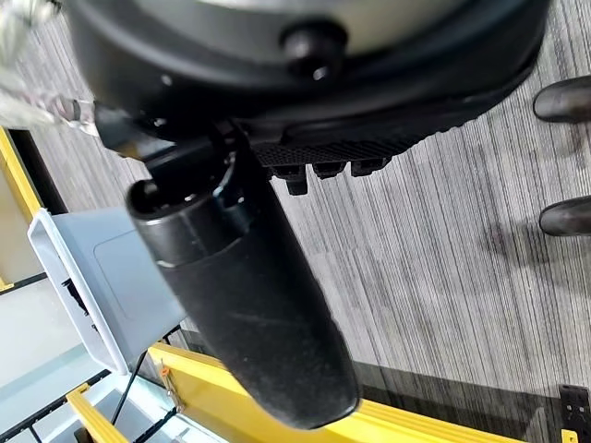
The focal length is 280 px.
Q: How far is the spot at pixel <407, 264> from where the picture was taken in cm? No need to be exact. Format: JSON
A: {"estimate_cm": 65}
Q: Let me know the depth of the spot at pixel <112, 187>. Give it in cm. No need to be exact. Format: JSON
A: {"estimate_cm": 145}
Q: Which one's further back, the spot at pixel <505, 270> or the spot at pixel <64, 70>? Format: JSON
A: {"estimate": "spot at pixel <64, 70>"}
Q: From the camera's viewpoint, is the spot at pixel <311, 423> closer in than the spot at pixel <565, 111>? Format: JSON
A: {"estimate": true}
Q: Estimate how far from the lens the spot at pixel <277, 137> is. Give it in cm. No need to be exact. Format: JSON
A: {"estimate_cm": 6}
